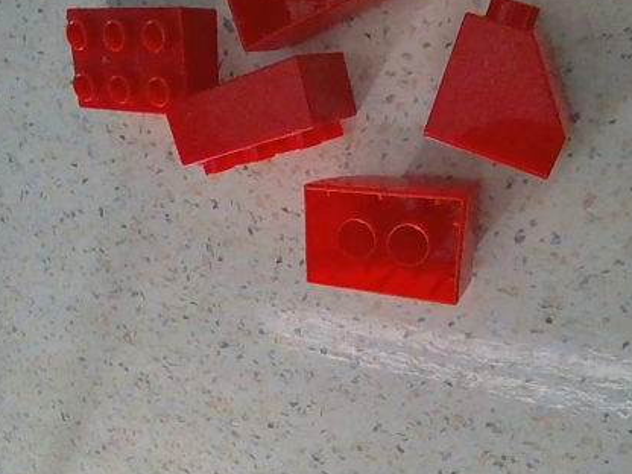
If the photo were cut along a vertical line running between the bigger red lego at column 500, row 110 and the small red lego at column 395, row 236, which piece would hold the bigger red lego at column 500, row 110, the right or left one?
right
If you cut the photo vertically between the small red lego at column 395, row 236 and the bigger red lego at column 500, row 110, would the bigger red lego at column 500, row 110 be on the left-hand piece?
no
